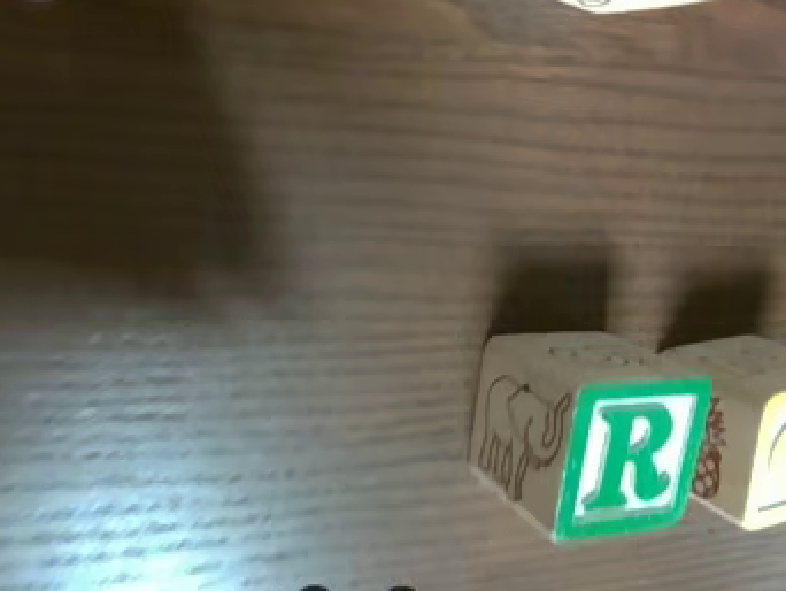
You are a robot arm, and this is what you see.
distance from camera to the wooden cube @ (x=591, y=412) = 12 centimeters
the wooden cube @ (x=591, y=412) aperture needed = 4 centimeters
